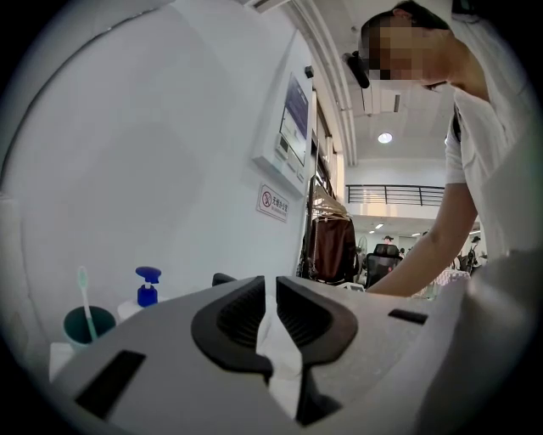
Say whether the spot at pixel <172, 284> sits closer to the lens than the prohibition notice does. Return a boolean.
true
